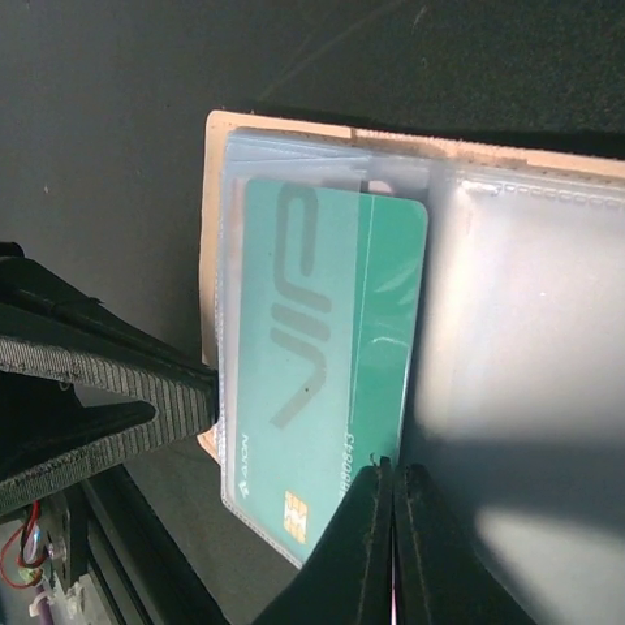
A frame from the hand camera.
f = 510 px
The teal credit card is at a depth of 4.1 inches.
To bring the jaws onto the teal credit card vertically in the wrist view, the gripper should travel 1.4 inches up.
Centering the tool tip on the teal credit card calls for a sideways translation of 0.5 inches to the left.
